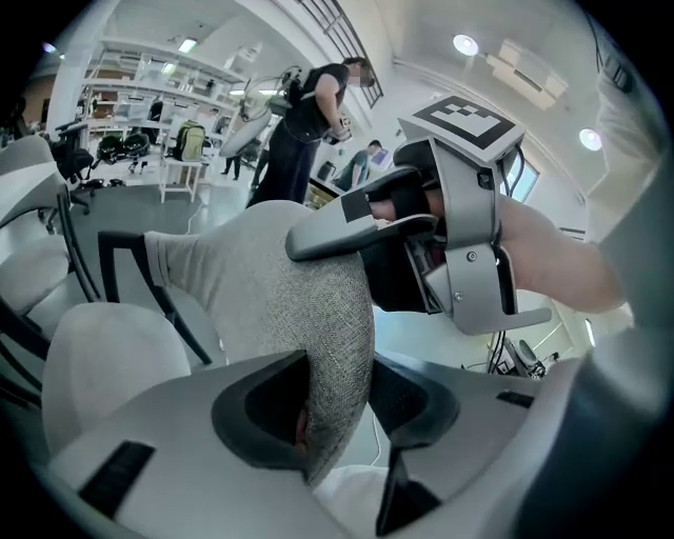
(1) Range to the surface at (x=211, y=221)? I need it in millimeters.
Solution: Approximately 1312mm.
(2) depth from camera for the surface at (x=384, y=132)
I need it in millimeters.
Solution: Its depth is about 3266mm.
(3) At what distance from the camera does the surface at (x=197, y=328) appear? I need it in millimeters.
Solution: 635mm, roughly.
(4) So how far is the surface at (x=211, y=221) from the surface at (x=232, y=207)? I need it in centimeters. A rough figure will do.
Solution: Approximately 54cm.
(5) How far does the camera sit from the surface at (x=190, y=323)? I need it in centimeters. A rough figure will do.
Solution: That's 63cm.
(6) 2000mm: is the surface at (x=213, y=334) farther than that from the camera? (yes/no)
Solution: No
